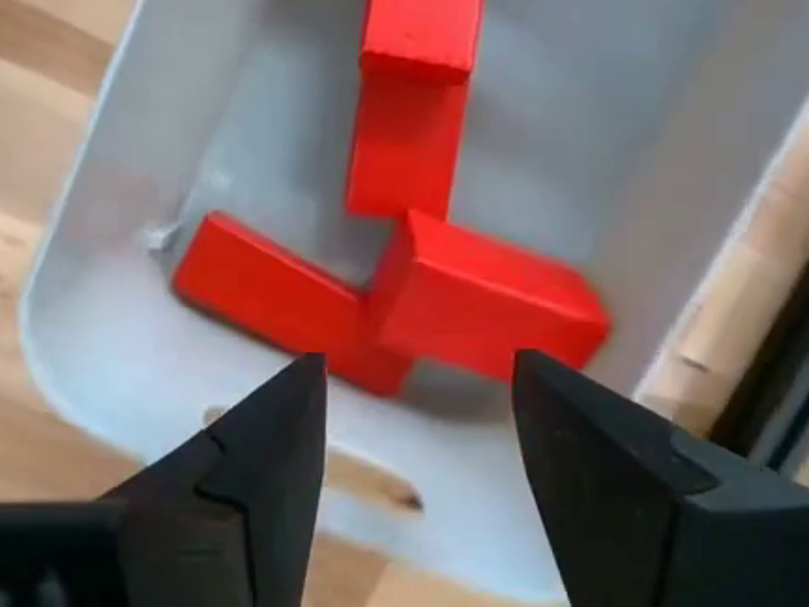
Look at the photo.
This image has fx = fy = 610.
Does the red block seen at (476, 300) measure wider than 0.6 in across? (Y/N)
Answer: Y.
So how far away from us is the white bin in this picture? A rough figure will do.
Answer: 7 in.
